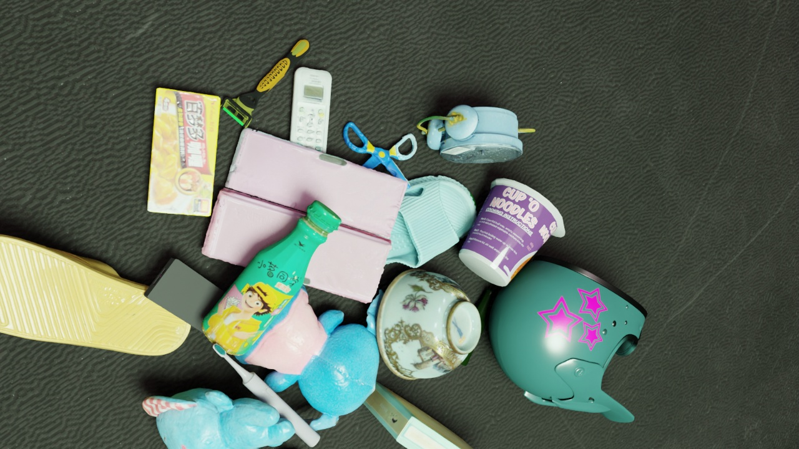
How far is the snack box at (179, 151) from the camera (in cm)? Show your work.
Edges: (189, 91), (179, 214)
Real size ≈ 15.4 cm
Size in the image = √((189 - 179)² + (214 - 91)²) = 123 px
Focal length ≈ 570 px
Depth = focal length × real size / size in the image = 570 × 15.4 / 123 = 71.4 cm
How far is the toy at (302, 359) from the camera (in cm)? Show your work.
Edges: (276, 318), (365, 400)
Real size ≈ 16.5 cm
Size in the image = √((365 - 276)² + (400 - 318)²) = 121 px
Depth = focal length × real size / size in the image = 570 × 16.5 / 121 = 77.7 cm
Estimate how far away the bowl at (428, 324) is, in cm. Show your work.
Edges: (419, 269), (419, 379)
Real size ≈ 15.5 cm
Size in the image = 379 - 269 = 110 px
Depth = focal length × real size / size in the image = 570 × 15.5 / 110 = 80.3 cm
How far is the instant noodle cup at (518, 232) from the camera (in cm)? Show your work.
Edges: (535, 190), (491, 283)
Real size ≈ 15.1 cm
Size in the image = √((535 - 491)² + (283 - 190)²) = 103 px
Depth = focal length × real size / size in the image = 570 × 15.1 / 103 = 83.6 cm
